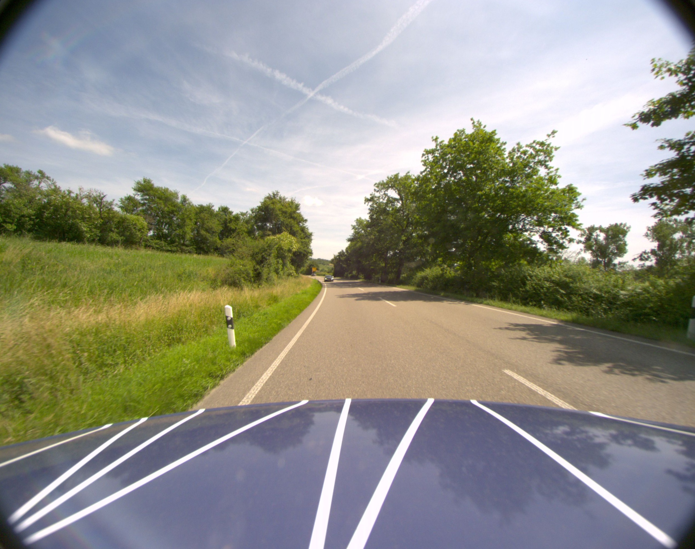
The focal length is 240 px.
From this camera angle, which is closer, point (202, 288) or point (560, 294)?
point (560, 294)

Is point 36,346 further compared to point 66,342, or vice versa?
point 66,342

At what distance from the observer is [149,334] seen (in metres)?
5.33

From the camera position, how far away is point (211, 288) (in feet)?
48.1

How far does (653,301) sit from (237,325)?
526 inches

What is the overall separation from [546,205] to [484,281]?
556cm

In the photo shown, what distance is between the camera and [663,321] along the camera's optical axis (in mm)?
6790

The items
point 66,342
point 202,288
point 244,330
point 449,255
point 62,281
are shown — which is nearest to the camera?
point 66,342

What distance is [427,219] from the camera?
17.8 metres

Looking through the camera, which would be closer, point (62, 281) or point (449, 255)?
point (62, 281)

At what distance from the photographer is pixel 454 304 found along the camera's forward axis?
40.5 ft

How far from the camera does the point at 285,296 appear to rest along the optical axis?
17214 mm

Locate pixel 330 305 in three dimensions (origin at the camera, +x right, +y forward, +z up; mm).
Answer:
(-1033, 13420, -1543)

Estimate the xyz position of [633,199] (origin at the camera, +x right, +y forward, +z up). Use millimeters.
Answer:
(7731, 6632, 2118)

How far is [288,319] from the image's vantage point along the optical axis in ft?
28.2

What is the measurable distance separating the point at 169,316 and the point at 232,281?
10007 millimetres

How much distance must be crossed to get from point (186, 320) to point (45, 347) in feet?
12.0

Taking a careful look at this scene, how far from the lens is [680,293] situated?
24.3 ft

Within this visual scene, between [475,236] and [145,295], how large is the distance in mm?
16308

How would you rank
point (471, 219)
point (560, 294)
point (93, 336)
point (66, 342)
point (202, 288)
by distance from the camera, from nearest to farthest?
point (66, 342), point (93, 336), point (560, 294), point (202, 288), point (471, 219)

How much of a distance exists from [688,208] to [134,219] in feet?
134

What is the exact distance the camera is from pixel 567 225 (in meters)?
14.8

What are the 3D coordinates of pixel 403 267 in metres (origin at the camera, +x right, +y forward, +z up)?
(9.38, 42.20, 1.59)
